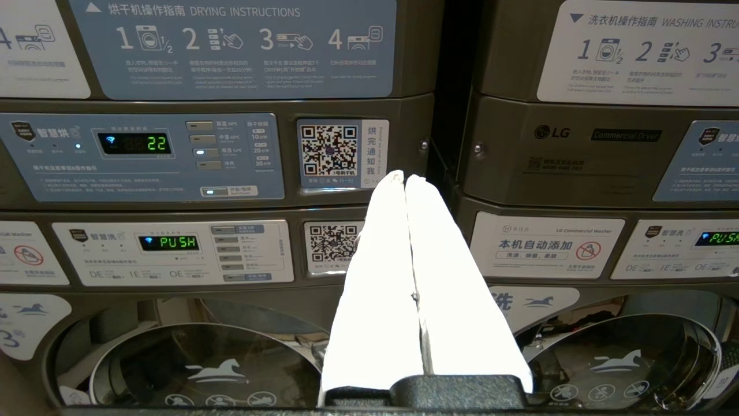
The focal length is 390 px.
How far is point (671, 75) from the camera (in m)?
0.389
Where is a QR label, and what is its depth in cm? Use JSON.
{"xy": [332, 234], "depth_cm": 49.6}
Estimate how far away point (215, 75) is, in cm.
36.9
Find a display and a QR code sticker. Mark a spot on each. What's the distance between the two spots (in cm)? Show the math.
Display: pixel (122, 143), depth ≈ 40.3 cm
QR code sticker: pixel (327, 140), depth ≈ 42.3 cm
Difference in the image plane ≈ 21.5 cm
Depth difference = 42.3 - 40.3 = 2.0 cm
Distance = sqrt(difference in the image plane^2 + depth difference^2) = sqrt(21.5^2 + 2.0^2) = 21.6 cm
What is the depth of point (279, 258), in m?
0.505
